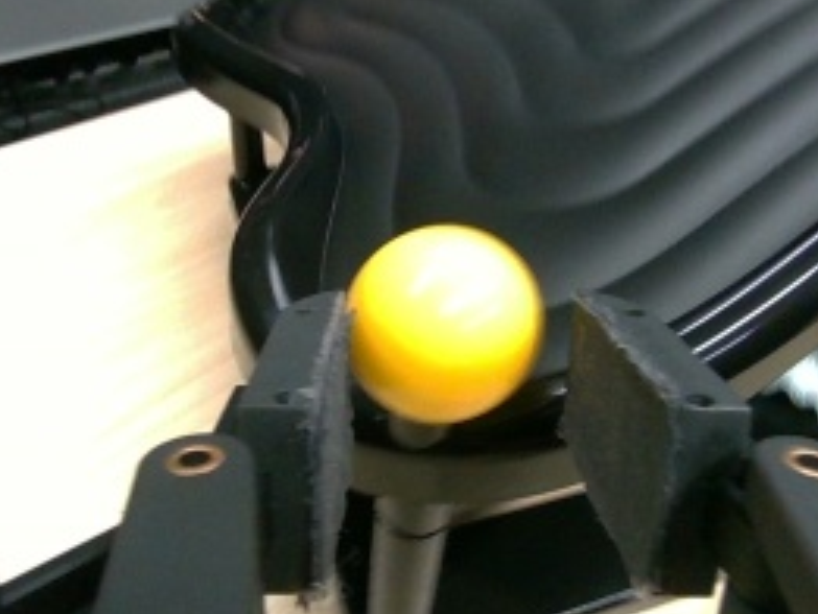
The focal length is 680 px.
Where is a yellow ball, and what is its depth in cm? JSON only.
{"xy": [443, 292], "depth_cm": 9.8}
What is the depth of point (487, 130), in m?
0.183
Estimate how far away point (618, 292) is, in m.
0.143
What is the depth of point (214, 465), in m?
0.068
